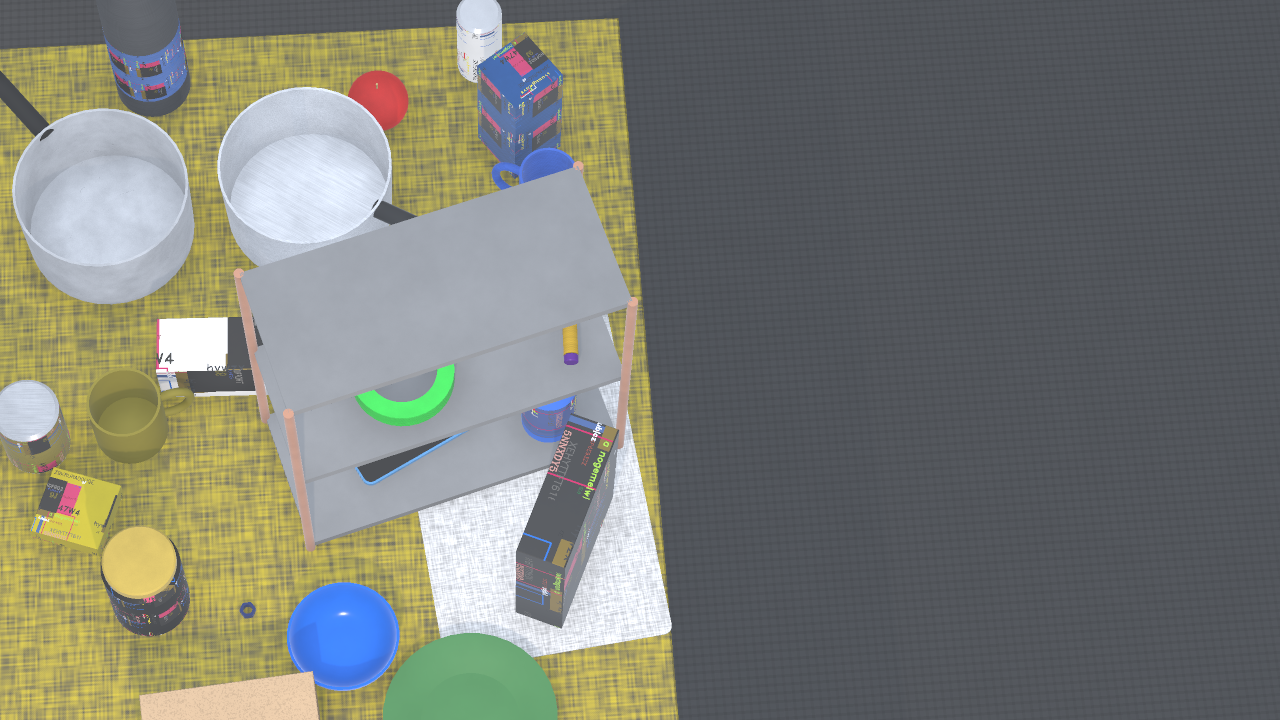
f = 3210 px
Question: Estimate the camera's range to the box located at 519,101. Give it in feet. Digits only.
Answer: 12.0

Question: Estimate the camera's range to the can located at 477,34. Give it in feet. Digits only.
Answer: 12.3

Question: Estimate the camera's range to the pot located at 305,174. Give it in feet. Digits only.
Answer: 12.5

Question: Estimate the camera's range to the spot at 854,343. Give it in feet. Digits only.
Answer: 15.2

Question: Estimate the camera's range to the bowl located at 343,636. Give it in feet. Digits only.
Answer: 11.8

